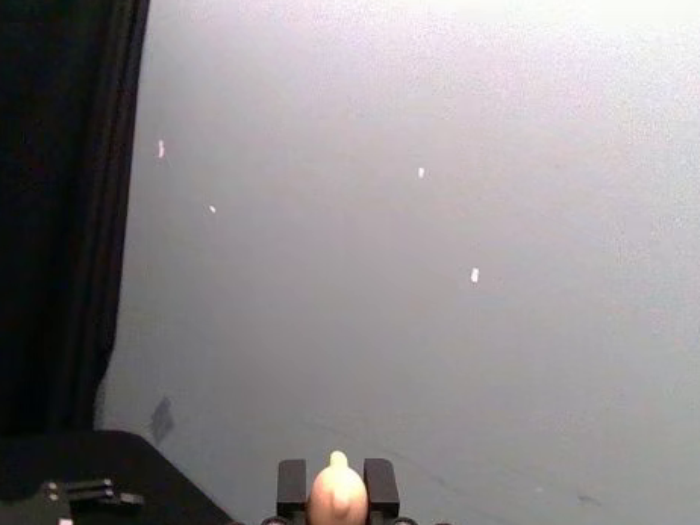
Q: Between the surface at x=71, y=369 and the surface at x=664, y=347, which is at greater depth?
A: surface at x=71, y=369
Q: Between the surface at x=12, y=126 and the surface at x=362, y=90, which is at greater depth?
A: surface at x=12, y=126
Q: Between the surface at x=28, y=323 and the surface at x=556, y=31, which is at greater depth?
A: surface at x=28, y=323
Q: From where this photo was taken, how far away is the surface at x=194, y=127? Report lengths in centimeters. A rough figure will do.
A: 87
